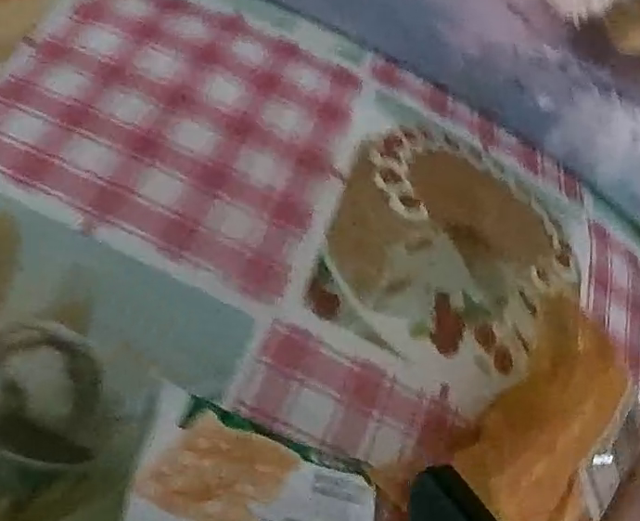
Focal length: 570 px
Prompt: Tell me the distance from the viewpoint to pixel (561, 461).
Response: 13.0 cm

Prompt: Any idea how far pixel (55, 239) is from pixel (135, 487)?
Response: 8.2 cm

Prompt: Find the distance between pixel (568, 20) and the camera.
Response: 22.1 cm

Prompt: Depth reading at pixel (265, 347)?
Response: 16.4 cm

Prompt: What depth does the camera see pixel (568, 201) at?
Response: 25.6 cm

